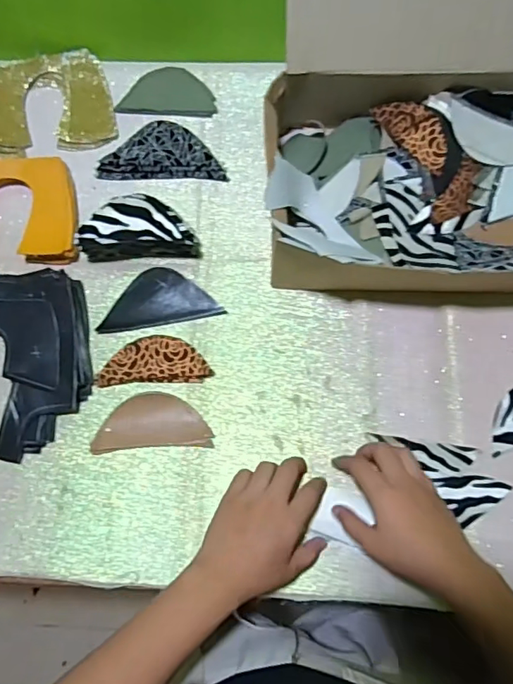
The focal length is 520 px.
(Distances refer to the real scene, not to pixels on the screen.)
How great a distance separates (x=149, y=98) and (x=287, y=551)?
53.0 centimetres

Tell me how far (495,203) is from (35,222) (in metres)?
0.483

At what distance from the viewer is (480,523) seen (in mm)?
500

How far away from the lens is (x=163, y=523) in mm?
500

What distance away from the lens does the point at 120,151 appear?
1.944ft

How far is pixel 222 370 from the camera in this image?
1.773 ft

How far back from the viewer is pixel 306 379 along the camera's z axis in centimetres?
53.7

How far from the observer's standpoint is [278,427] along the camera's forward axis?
0.525 m

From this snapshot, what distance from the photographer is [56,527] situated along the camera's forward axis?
495 millimetres

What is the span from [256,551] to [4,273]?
0.391 metres

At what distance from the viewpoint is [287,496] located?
1.486 feet

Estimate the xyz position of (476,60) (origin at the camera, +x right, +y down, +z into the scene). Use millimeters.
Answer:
(215, -276, 512)

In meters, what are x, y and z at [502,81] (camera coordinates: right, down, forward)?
(0.243, -0.260, 0.520)

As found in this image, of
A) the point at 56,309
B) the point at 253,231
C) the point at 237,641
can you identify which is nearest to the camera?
the point at 237,641

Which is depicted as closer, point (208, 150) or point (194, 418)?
point (194, 418)

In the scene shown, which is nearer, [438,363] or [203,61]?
[438,363]

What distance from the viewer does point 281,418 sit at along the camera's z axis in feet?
1.729

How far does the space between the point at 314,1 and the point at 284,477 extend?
439 millimetres

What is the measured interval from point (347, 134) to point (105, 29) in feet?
1.016

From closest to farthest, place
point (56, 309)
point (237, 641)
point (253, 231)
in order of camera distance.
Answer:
point (237, 641) → point (56, 309) → point (253, 231)

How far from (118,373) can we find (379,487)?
0.271m

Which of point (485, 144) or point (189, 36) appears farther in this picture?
point (189, 36)

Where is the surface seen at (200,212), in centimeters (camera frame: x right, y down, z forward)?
(-6.5, -14.7, 58.3)
